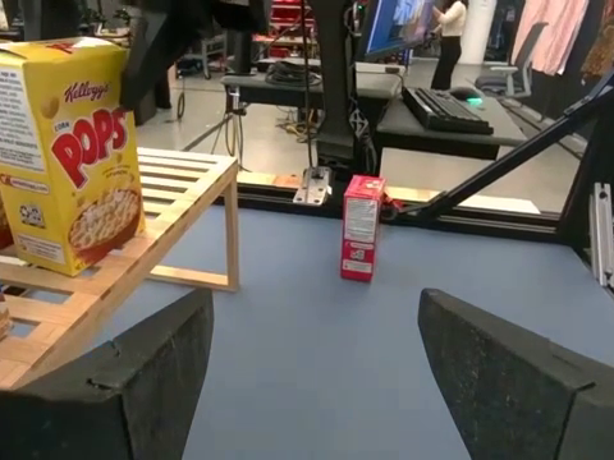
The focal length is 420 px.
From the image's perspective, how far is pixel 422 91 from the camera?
4.342 feet

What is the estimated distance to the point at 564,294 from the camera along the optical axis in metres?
0.553

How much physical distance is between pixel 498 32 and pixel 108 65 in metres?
5.964

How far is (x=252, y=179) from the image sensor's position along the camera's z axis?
0.810 metres

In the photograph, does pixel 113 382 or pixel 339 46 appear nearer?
pixel 113 382

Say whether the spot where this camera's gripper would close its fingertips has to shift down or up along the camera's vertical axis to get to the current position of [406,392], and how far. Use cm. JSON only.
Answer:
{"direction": "down", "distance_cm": 13.3}

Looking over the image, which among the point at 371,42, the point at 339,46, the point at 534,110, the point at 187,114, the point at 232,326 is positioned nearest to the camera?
the point at 232,326

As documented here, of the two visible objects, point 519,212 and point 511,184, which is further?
point 511,184

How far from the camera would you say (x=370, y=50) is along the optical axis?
899 millimetres

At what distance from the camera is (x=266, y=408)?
1.191 feet

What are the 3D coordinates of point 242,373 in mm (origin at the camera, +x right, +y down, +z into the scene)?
(-63, 139, 395)

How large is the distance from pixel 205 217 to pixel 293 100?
51.9 centimetres

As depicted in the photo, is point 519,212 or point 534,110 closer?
point 519,212

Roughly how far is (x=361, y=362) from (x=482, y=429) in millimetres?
355

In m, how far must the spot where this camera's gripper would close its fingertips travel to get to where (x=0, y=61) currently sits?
0.189

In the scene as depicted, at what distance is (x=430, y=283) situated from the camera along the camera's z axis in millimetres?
555

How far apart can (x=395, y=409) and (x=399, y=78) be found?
113.9 cm

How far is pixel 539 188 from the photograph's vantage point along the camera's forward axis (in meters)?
3.030

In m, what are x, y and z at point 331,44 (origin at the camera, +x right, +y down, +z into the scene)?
(0.032, -0.245, 0.550)

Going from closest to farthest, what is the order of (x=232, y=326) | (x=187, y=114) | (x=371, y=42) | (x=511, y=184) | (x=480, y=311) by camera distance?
(x=480, y=311) → (x=232, y=326) → (x=371, y=42) → (x=511, y=184) → (x=187, y=114)

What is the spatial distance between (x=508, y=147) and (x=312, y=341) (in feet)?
2.951

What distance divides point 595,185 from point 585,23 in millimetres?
5353

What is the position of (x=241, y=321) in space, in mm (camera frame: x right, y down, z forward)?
(-75, 103, 463)

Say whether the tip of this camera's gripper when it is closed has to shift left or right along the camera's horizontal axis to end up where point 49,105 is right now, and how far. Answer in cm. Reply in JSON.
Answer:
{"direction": "left", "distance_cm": 13.1}

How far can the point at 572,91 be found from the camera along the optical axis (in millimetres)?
4820

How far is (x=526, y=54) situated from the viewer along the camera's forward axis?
4.922 metres

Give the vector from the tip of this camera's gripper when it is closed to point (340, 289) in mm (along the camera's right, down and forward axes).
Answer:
(39, 55, 420)
